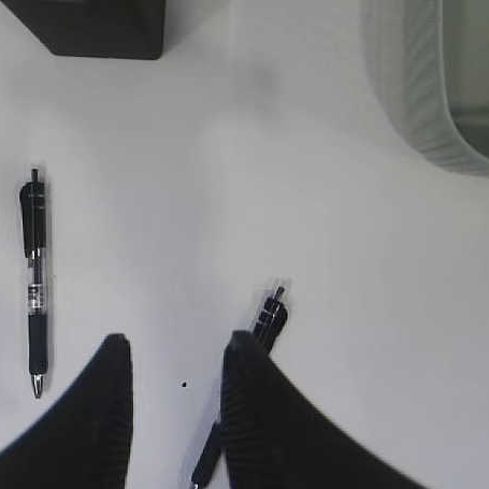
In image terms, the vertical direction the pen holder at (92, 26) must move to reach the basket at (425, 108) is down.
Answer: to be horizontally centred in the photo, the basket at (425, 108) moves left.
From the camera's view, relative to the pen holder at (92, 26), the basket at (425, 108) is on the right.
